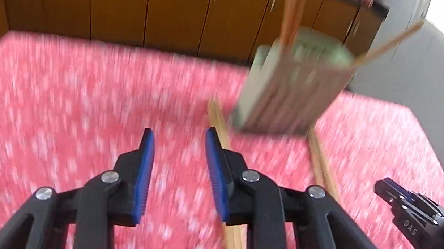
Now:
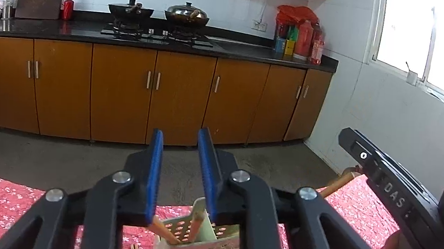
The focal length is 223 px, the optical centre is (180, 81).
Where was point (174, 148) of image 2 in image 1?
[227, 60]
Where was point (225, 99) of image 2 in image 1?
[280, 18]
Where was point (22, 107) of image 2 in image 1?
[75, 15]
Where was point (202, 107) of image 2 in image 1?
[257, 23]
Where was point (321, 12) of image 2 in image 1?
out of view
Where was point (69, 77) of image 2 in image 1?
out of view
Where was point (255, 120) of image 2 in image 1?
hidden
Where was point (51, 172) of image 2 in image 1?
hidden
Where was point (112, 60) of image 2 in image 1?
out of view
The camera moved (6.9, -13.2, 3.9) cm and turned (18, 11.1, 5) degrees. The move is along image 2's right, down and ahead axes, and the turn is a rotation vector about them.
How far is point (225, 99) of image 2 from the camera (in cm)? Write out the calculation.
In image 1: (280, 18)
Lens distortion: too large to triangulate
Estimated depth: about 148.0 cm
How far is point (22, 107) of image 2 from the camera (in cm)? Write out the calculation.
In image 1: (75, 15)
Lens distortion: too large to triangulate
Estimated depth: about 118.9 cm
